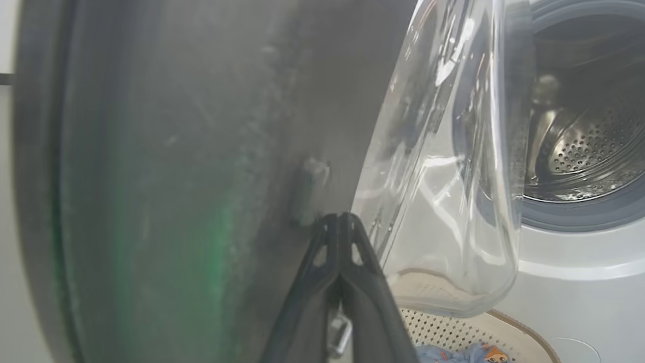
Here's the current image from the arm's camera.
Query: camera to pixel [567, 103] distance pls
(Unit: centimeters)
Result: I'd say 61.8 cm.
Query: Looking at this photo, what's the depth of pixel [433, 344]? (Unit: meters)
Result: Roughly 0.581 m.
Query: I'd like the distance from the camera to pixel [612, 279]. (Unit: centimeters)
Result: Roughly 44.4 cm.
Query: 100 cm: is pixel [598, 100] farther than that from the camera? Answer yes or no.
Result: no
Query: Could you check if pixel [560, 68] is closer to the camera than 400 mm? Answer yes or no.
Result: no
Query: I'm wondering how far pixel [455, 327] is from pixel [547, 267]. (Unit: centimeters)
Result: About 18.2 cm, straight-line.
